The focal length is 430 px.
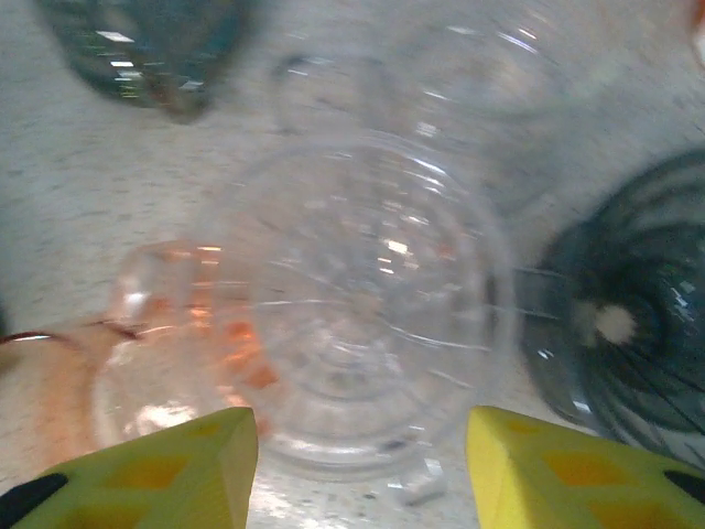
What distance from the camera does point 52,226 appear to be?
235 mm

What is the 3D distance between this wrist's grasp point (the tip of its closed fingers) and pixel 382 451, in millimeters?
120

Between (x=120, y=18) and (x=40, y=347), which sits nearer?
(x=120, y=18)

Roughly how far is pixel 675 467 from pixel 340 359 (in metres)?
0.155

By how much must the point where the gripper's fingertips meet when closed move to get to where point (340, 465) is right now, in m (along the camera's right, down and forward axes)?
(-0.008, 0.058, 0.109)

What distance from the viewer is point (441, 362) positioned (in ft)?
0.667

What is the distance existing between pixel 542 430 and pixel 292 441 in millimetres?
154

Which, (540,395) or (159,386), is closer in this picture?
(540,395)

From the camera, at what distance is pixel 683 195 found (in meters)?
0.200

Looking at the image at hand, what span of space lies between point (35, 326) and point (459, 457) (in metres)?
0.228

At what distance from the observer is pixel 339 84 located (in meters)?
0.226

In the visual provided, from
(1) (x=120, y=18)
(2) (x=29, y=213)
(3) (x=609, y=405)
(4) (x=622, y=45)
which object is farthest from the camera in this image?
(2) (x=29, y=213)

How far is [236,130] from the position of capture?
0.229m

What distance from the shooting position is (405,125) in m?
0.219

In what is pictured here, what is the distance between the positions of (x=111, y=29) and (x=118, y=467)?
0.504ft

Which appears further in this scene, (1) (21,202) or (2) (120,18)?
(1) (21,202)

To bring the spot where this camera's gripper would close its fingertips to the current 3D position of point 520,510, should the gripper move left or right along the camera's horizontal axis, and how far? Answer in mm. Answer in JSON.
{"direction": "right", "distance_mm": 24}

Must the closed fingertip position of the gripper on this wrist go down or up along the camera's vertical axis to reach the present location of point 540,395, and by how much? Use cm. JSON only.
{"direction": "down", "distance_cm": 2.3}

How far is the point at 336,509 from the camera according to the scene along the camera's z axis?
200 mm

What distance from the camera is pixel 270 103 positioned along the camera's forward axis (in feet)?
0.752

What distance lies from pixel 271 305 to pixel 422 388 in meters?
0.083

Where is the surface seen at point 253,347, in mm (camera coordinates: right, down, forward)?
(-50, 39, 214)

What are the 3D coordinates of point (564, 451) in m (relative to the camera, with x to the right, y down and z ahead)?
(0.034, 0.030, 0.070)

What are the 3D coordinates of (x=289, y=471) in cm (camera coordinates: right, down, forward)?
(-3.1, 9.6, 20.5)

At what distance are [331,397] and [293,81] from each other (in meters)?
0.165

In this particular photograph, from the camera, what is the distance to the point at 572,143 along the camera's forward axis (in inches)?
8.22

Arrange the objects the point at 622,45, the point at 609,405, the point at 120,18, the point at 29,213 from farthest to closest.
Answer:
the point at 29,213 > the point at 622,45 > the point at 609,405 > the point at 120,18
